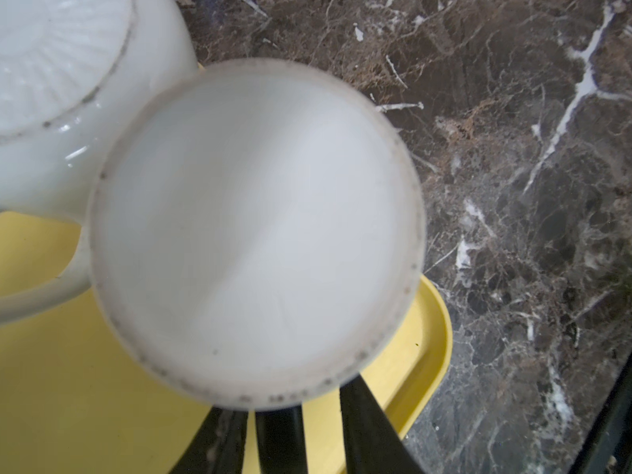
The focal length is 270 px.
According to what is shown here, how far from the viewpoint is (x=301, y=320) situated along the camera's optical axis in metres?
0.050

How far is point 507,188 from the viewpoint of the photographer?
18.6cm

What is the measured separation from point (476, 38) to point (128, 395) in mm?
315

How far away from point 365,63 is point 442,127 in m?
0.068

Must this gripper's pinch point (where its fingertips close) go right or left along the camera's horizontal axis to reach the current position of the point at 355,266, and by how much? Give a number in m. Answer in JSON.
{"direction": "right", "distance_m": 0.016}

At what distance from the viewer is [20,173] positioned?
0.210 ft

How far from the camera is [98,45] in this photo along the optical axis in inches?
2.77

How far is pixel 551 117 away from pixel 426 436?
0.709 feet

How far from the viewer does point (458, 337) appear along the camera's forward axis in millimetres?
161

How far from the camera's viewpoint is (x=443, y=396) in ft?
0.503

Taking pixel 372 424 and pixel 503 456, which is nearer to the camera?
pixel 372 424

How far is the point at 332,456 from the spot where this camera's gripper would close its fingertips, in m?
0.070

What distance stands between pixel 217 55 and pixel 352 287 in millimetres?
194

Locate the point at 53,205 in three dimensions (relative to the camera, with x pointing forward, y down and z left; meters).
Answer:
(0.072, -0.009, 0.078)

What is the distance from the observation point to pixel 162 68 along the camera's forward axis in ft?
0.255

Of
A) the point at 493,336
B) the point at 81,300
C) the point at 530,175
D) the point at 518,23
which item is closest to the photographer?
the point at 81,300

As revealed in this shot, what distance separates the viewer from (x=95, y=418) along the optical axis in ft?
0.408

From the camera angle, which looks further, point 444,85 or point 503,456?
point 444,85

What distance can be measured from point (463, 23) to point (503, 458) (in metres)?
0.269

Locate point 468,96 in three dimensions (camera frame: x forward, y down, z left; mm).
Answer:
(197, -93, -107)

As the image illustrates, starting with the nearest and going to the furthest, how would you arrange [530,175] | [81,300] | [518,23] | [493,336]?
[81,300]
[493,336]
[530,175]
[518,23]

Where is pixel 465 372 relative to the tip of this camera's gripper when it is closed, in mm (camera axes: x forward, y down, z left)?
(64, 21, -93)

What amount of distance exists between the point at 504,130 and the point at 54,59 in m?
0.240

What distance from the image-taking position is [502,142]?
0.633ft

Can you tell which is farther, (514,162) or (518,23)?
(518,23)

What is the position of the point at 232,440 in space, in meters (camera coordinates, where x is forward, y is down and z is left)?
(0.069, 0.051, 0.023)

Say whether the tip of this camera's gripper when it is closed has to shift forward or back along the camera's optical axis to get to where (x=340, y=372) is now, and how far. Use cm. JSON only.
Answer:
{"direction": "back", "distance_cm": 4.4}
